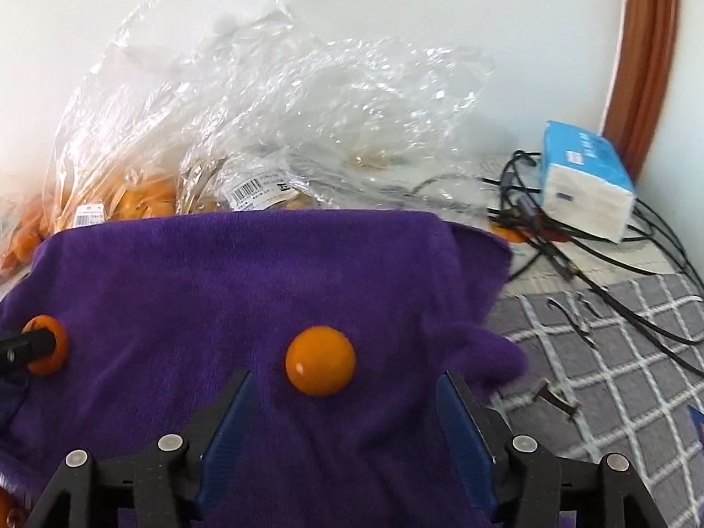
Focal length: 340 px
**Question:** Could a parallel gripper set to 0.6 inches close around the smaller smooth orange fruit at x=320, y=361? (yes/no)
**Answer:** no

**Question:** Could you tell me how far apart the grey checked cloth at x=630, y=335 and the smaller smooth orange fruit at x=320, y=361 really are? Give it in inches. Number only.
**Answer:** 8.6

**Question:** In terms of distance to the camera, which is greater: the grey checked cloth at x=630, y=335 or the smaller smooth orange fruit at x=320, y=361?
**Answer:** grey checked cloth

